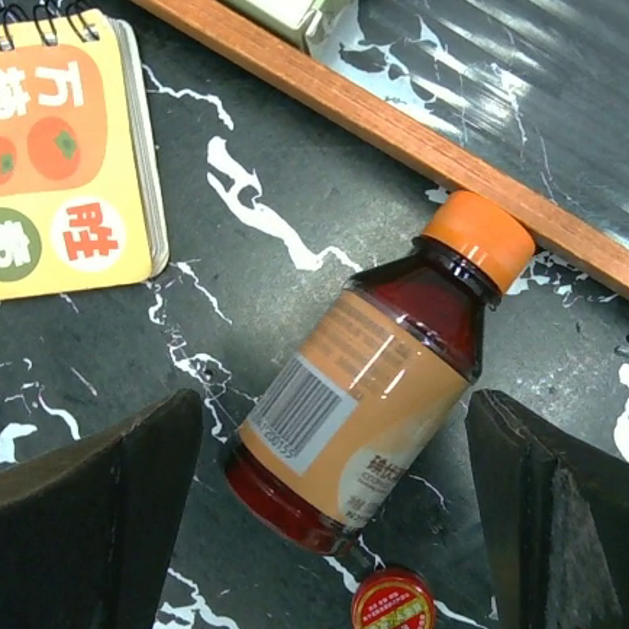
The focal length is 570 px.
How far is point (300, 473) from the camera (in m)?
0.136
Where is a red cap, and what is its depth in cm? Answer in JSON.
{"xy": [394, 605], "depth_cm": 17.5}
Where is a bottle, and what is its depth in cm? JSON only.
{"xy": [371, 384], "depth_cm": 13.5}
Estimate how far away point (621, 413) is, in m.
0.182
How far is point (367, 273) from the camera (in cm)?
14.8
